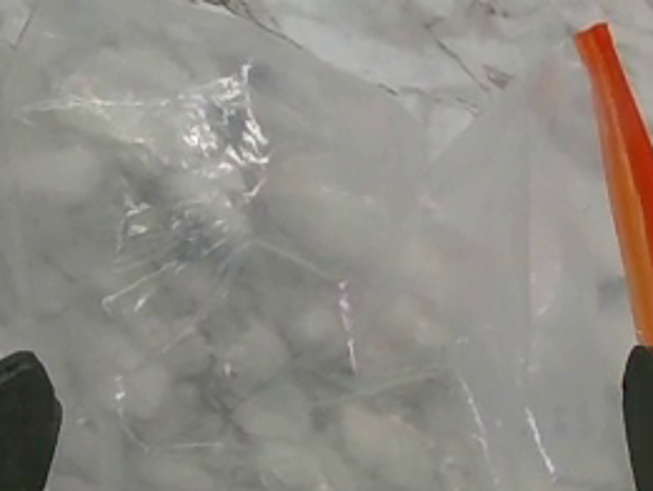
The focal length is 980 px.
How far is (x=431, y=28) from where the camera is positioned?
0.414 meters

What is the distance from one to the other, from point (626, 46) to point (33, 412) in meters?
0.396

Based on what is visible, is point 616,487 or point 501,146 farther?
point 501,146

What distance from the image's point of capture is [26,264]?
0.305 metres

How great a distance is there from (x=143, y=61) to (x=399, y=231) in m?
0.111

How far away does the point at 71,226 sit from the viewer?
315mm

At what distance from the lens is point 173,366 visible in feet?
1.031

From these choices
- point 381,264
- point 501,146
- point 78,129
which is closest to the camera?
point 78,129

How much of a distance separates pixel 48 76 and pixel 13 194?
0.044m

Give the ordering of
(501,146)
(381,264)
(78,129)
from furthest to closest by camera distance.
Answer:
1. (501,146)
2. (381,264)
3. (78,129)

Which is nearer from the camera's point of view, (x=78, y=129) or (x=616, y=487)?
(x=78, y=129)

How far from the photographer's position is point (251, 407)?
0.322 metres

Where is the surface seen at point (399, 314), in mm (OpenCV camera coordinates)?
(27, 25, 358)

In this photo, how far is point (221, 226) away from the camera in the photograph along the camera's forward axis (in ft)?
1.110

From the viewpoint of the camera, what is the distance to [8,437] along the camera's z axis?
131 millimetres

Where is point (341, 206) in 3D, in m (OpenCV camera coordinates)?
(0.006, -0.014, 0.363)

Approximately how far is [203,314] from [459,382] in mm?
100

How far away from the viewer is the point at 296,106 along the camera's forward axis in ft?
1.209

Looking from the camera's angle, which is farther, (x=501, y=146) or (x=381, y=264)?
(x=501, y=146)

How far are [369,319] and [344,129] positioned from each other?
75 millimetres

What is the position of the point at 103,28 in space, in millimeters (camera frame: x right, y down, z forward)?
(-77, -75, 343)

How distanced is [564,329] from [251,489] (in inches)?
5.90

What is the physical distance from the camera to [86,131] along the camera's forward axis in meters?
0.328
